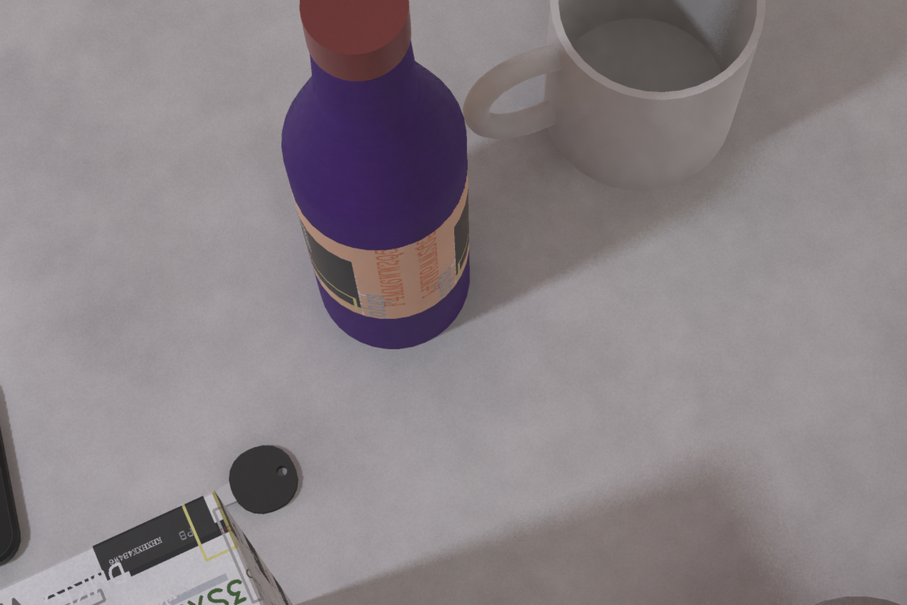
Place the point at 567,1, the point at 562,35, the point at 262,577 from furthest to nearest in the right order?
the point at 567,1, the point at 562,35, the point at 262,577

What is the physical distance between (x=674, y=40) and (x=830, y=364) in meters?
0.15

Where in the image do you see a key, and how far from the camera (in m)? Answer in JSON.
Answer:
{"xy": [260, 480], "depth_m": 0.679}

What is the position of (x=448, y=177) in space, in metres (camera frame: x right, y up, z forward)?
(-0.001, 0.040, 0.567)

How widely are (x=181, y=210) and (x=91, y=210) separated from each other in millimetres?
37

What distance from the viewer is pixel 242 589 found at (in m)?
0.46

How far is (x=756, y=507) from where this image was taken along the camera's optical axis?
26.60 inches

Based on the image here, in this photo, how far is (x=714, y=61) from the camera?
0.73m

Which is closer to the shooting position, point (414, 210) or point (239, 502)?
point (414, 210)

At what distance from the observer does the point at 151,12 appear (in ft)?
2.44

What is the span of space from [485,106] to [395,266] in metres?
0.09

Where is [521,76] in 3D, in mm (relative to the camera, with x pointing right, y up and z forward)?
(25, 83, 651)

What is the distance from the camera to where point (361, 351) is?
69.7cm

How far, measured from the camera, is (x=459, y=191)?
58.6cm

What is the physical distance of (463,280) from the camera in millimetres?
675

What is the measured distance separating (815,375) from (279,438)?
8.22 inches

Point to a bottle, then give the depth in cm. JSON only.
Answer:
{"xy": [378, 176], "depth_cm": 54.7}

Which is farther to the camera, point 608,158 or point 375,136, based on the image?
point 608,158

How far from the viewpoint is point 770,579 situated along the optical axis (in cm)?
66.7
